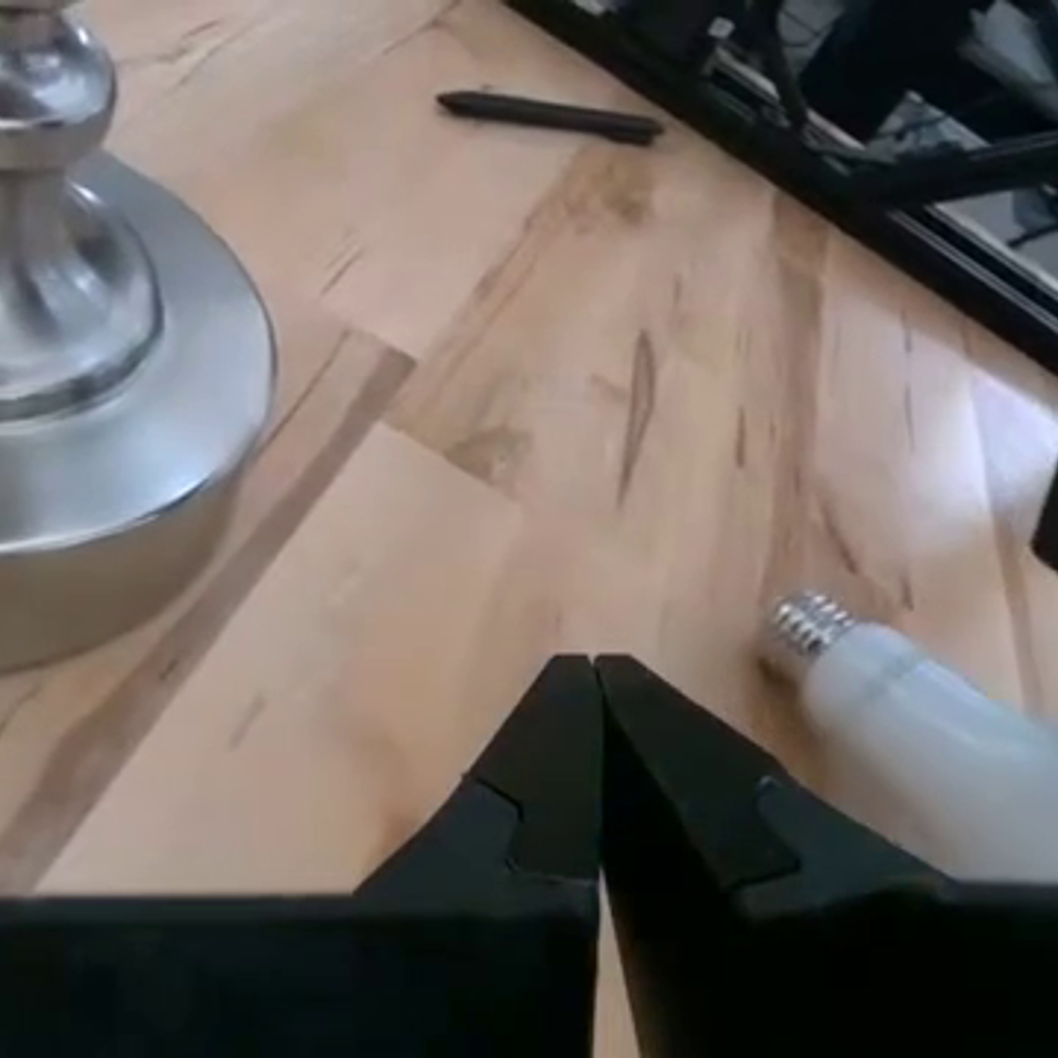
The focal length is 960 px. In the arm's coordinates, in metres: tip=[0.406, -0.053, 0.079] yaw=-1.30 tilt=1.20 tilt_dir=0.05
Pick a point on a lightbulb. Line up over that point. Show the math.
Lightbulb: at (1027, 780)
Where the gripper would land: (316, 971)
Error right in the image ≈ 0.131 m
Error up in the image ≈ 0.042 m
Image right, in the arm's axes = (cos(yaw), sin(yaw)) = (cos(-1.30), sin(-1.30)) = (0.267, -0.964)
Image up, in the arm's axes = (-sin(yaw), cos(yaw)) = (0.964, 0.267)
Move = error right × image right + error up × image up = 0.131 × (0.267, -0.964) + 0.042 × (0.964, 0.267) = (0.075, -0.115) m
New position = tip + move = (0.406, -0.053) + (0.075, -0.115) = (0.481, -0.168) m
Distance to move = √(0.075² + (-0.115)²) = 0.137 m
Lined up to begin with (within 0.02 m)? 0.137 ≥ 0.02, so no
